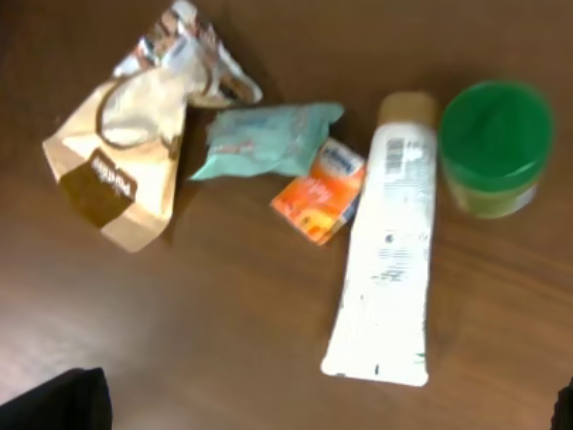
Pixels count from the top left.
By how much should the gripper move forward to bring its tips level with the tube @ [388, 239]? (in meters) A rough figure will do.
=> 0.22
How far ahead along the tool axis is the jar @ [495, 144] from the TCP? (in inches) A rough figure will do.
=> 8
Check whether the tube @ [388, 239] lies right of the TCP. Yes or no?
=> Yes
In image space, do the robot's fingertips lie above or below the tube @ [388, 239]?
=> Below
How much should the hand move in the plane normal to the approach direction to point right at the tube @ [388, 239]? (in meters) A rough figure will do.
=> 0.04 right / 0.07 down
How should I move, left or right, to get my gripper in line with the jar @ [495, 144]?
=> right
